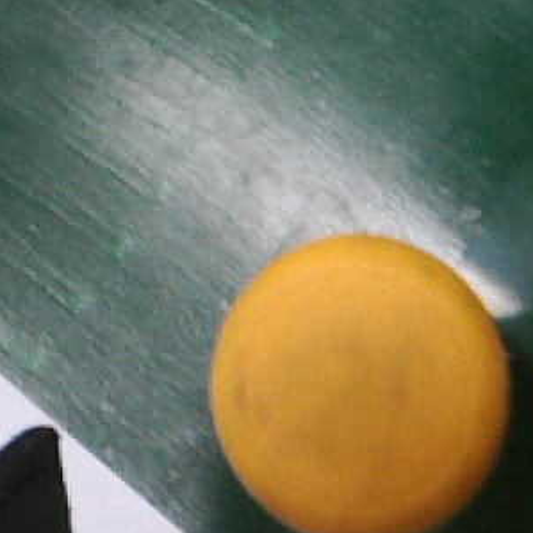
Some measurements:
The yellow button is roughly 4.1cm across.
